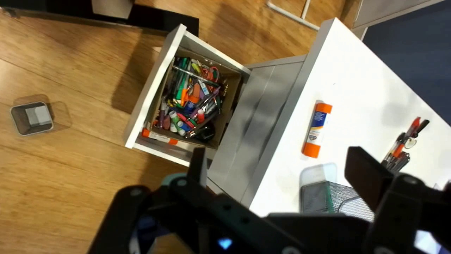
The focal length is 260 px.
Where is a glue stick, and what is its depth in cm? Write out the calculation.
Position in the image: (317, 130)
Edges: (308, 156), (324, 103)
Span in pixels = √((324 − 308)² + (156 − 103)²) = 55 px
Real span ≈ 10.9 cm
Depth = focal length × real span ÷ span in pixels = 260 × 10.9 ÷ 55 = 51.5 cm
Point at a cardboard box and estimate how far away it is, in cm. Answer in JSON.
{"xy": [228, 106], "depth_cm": 79.2}
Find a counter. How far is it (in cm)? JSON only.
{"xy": [366, 102], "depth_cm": 57.3}
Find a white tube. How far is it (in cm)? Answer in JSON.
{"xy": [160, 137], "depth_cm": 71.3}
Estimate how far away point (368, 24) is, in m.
1.548
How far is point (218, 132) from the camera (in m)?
0.792
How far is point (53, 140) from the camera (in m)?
0.978
